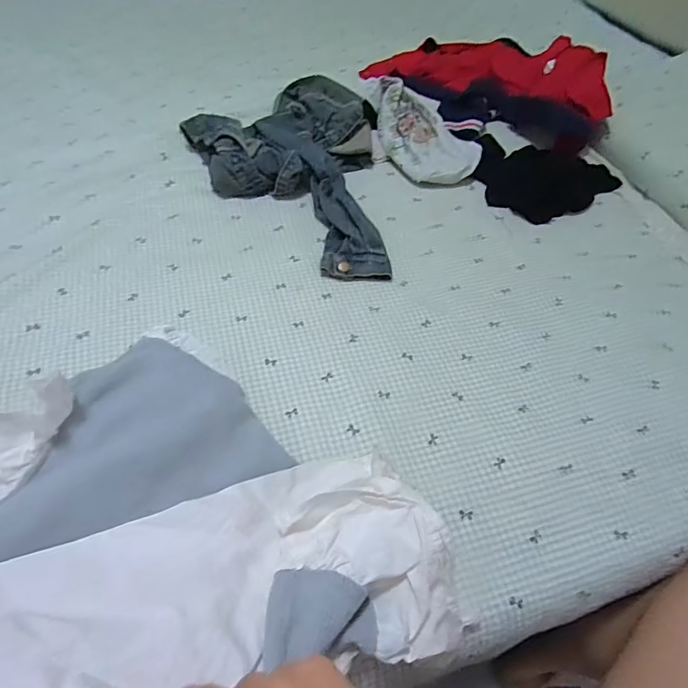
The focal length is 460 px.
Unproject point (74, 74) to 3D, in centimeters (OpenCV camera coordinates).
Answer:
(-57.2, -57.2, 96.8)

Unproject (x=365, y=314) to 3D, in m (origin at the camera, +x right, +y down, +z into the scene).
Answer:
(0.030, -0.040, 0.627)

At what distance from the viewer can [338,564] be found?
0.353 metres

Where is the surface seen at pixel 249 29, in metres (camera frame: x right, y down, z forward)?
(-0.249, -0.826, 1.198)

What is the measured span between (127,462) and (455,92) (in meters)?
1.012

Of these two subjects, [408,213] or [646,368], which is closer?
[646,368]

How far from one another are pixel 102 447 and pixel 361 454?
0.823 feet

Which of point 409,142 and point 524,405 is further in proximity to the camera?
point 409,142

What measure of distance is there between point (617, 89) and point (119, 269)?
3.263 feet

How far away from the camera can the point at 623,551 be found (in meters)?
0.479

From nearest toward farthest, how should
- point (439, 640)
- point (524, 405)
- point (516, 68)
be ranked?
point (439, 640), point (524, 405), point (516, 68)

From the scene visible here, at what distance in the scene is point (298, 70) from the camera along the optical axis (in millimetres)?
1074

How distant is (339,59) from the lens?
3.686ft

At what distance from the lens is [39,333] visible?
1.840 ft

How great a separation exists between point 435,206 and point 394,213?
78mm

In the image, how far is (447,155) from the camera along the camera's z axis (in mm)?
826

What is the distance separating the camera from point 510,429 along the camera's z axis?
0.535m

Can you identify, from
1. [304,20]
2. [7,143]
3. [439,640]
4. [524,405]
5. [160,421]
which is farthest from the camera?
[304,20]

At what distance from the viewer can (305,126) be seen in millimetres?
815

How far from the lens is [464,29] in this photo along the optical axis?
4.185 ft

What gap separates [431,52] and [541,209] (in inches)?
23.90

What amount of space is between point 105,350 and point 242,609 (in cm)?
35.8
